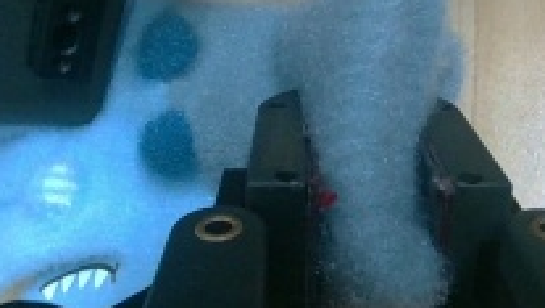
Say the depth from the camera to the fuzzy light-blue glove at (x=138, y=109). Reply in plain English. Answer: From the lens, the fuzzy light-blue glove at (x=138, y=109) is about 10.7 cm away.
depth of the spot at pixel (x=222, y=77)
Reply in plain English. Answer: The distance between the lens and the spot at pixel (x=222, y=77) is 10.6 cm.
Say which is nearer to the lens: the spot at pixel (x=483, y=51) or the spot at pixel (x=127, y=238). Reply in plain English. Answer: Depth-wise, of the spot at pixel (x=483, y=51) and the spot at pixel (x=127, y=238), the nearer is the spot at pixel (x=127, y=238).
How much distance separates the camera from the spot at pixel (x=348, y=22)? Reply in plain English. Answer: The spot at pixel (x=348, y=22) lies at roughly 9.6 cm from the camera.
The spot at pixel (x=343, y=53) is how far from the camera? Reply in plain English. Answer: The camera is separated from the spot at pixel (x=343, y=53) by 9.5 cm.
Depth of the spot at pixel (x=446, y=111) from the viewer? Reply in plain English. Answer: Relative to the camera, the spot at pixel (x=446, y=111) sits at a depth of 9.6 cm.
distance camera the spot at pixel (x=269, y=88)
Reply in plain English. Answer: By my estimate, the spot at pixel (x=269, y=88) is 10.3 cm from the camera.
